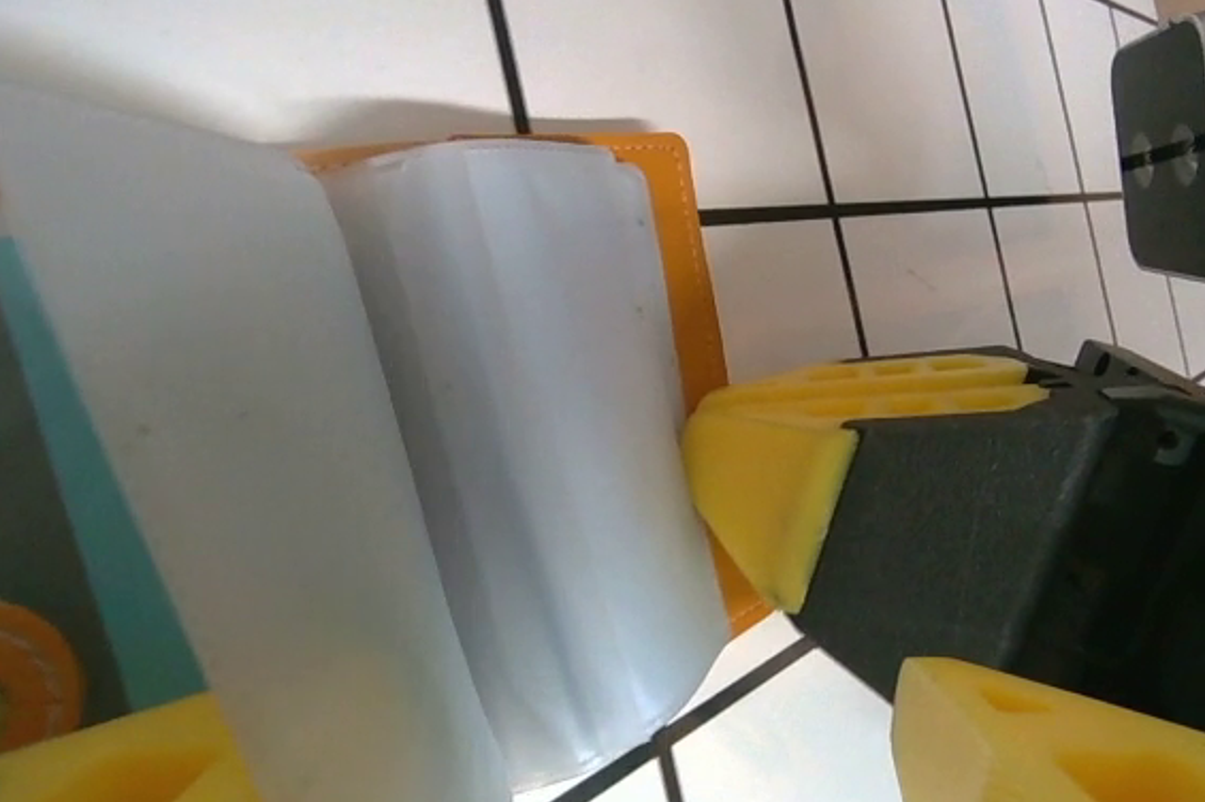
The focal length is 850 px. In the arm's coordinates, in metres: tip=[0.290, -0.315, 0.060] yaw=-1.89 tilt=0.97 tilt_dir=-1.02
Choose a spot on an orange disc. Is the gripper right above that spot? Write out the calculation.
Orange disc: at (1, 672)
Spot straight below the gripper: (463, 671)
Error right in the picture ≈ -0.052 m
Error up in the picture ≈ 0.003 m
Picture right, in the arm's axes = (cos(yaw), sin(yaw)) = (cos(-1.89), sin(-1.89)) = (-0.314, -0.949)
Picture up, in the arm's axes = (-sin(yaw), cos(yaw)) = (0.949, -0.314)
Move = error right × picture right + error up × picture up = -0.052 × (-0.314, -0.949) + 0.003 × (0.949, -0.314) = (0.019, 0.048) m
New position = tip + move = (0.290, -0.315) + (0.019, 0.048) = (0.309, -0.267) m
Length of the move = √(0.019² + 0.048²) = 0.052 m
Lined up (within 0.02 m)? 0.052 ≥ 0.02, so no
